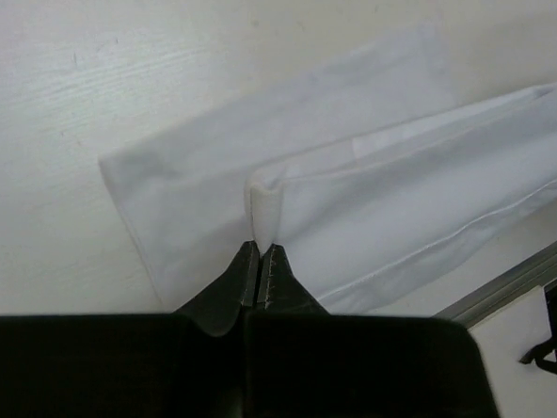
From the camera, how far is the spot at (348, 318)?
[A] 1.6 cm [B] 3.4 cm [C] 0.7 cm
-> [B]
Based on this photo, what's the distance between the spot at (0, 63) and the spot at (348, 318)?
[A] 18.4 cm [B] 61.5 cm [C] 27.5 cm [D] 41.1 cm
-> [C]
How much distance separates the camera from the spot at (110, 277)?
[A] 25.2 cm [B] 9.2 cm [C] 15.3 cm [D] 41.7 cm
-> [A]
Do you think the spot at (198, 6) or the spot at (0, 63) is closer to the camera?
[A] the spot at (0, 63) [B] the spot at (198, 6)
-> [A]
Measure the straight-line distance from the spot at (382, 99) to the spot at (198, 6).
[A] 16.9 cm [B] 8.1 cm
-> [A]
So which is further, the spot at (382, 99) or the spot at (273, 256)?
[A] the spot at (382, 99) [B] the spot at (273, 256)
-> [A]
distance camera the spot at (504, 161)
[A] 30.6 cm [B] 11.1 cm [C] 18.4 cm [D] 6.7 cm
-> [A]
